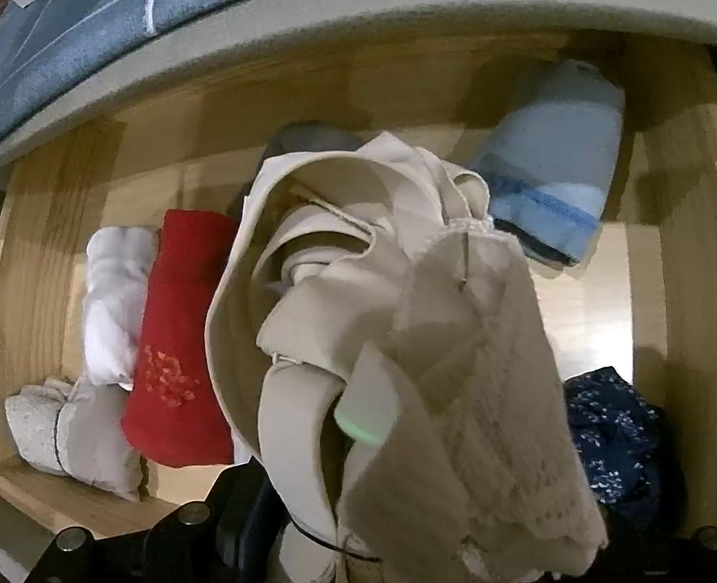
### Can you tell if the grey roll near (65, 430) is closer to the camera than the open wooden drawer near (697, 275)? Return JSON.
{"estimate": false}

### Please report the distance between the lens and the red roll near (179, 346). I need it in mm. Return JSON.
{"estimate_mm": 178}

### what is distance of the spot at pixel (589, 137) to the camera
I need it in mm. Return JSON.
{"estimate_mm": 157}

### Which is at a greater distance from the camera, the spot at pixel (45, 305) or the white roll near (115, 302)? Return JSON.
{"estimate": "spot at pixel (45, 305)"}

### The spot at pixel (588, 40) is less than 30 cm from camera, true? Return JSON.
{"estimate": true}

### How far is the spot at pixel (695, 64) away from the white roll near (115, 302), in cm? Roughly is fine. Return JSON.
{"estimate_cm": 29}

